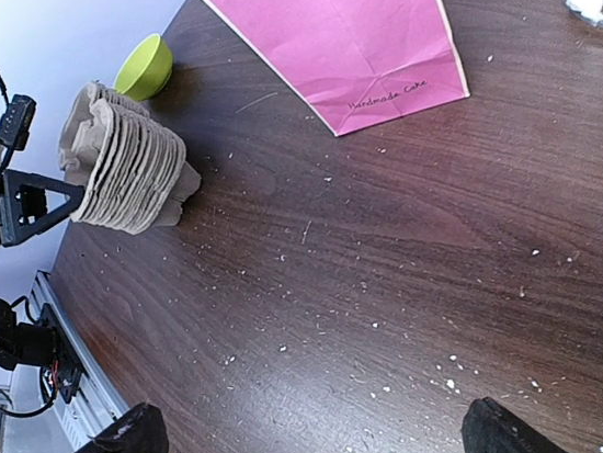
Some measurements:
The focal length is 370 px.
Looking through the camera, point [214, 67] is about four hundred forty-one millimetres away.
Measured from the camera, the closer of point [366, 44] and point [64, 354] is point [366, 44].
The nearer to the camera, of point [245, 82] and point [309, 448], is point [309, 448].
From where the picture was taken, point [67, 163] is about three hundred forty-three millimetres away.
Point [67, 163] and point [511, 325] are four hundred twenty-two millimetres apart.
The camera depth at point [511, 325] is one hundred eighty-three millimetres.
